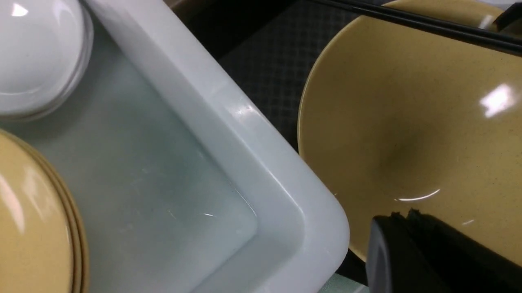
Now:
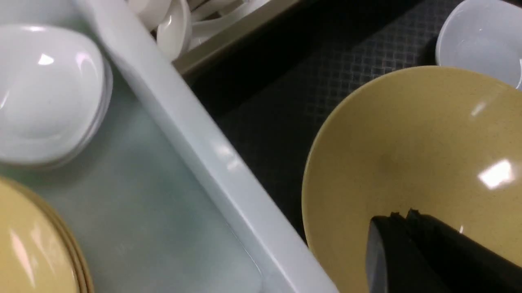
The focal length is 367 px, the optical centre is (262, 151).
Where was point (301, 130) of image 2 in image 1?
[293, 76]
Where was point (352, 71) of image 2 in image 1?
[343, 12]
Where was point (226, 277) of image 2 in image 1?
[224, 226]
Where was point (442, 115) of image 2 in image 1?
[437, 50]
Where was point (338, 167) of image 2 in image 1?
[332, 107]
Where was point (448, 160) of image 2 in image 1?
[443, 98]
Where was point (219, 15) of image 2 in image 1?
out of view
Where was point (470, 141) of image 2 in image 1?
[466, 76]
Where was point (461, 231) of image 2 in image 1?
[456, 168]
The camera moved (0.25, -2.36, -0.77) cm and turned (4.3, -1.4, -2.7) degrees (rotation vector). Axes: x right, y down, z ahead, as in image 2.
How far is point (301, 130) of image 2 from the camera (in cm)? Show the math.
Same point in image 1: (293, 76)
Lens distortion: small
Without the rotation = (293, 76) rotated by (-4.3, 1.4, 2.7) degrees = (304, 106)
Disparity in y = 106 − 130 = -24 px
Pixels from centre = 106 − 151 = -45 px
Depth = (focal length × move down − pixels from centre × move ahead) / disparity = (367 × (-2.36) − (-45) × (-0.77)) / (-24) = (-866.12 − 34.65) / (-24) = -900.77 / (-24) = 37.5 cm
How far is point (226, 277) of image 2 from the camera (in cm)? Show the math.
Same point in image 1: (224, 226)
Lens distortion: small
Without the rotation = (224, 226) rotated by (-4.3, 1.4, 2.7) degrees = (228, 253)
Disparity in y = 253 − 277 = -24 px
Pixels from centre = 253 − 151 = 102 px
Depth = (focal length × move down − pixels from centre × move ahead) / disparity = (367 × (-2.36) − 102 × (-0.77)) / (-24) = (-866.12 − (-78.54)) / (-24) = -787.58 / (-24) = 32.8 cm
